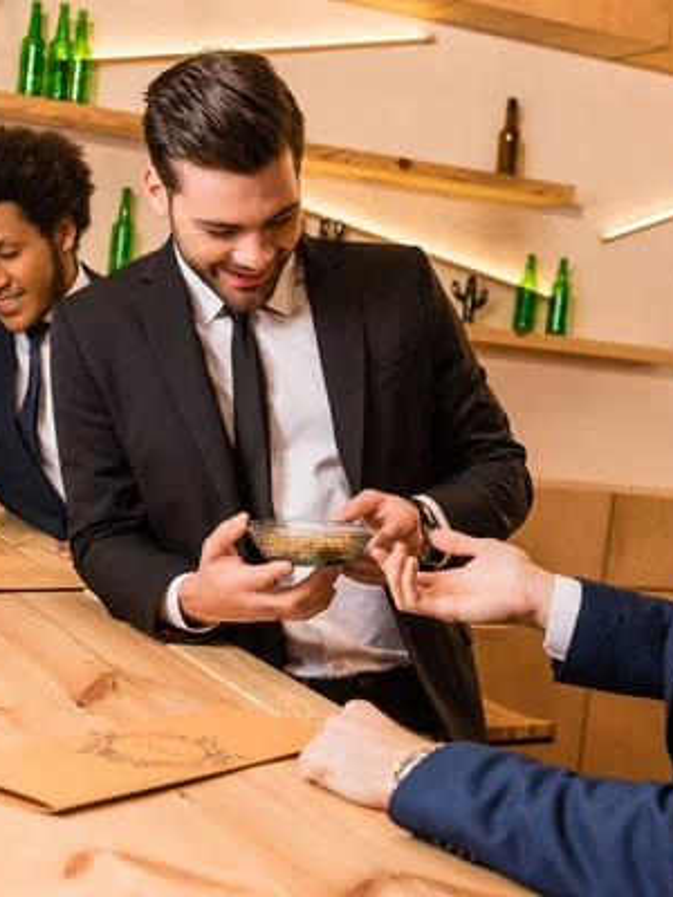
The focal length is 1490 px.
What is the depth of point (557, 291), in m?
5.480
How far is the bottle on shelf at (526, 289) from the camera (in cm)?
540.6
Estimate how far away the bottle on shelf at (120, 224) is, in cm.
475.4
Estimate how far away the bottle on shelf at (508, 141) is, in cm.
531.6
